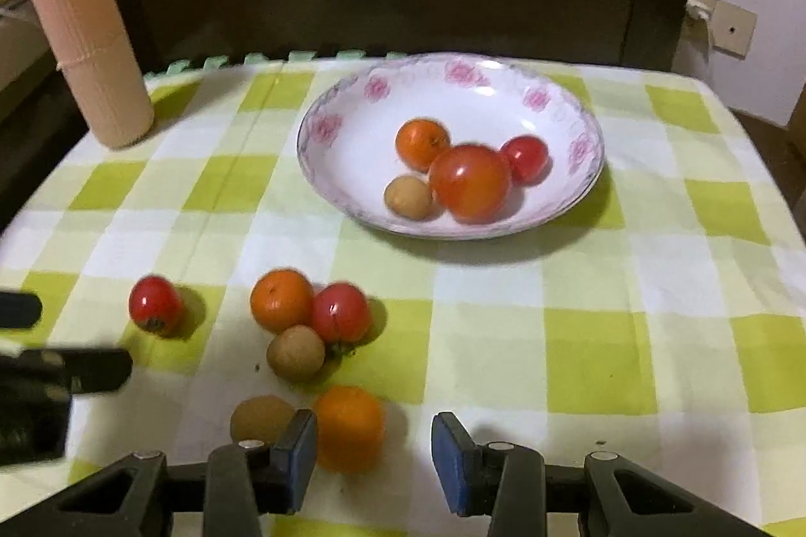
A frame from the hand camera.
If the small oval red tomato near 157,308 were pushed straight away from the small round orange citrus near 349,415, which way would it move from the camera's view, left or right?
left
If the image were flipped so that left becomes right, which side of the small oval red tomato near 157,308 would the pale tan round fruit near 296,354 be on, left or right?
left
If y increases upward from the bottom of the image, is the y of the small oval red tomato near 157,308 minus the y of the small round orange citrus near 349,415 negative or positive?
positive
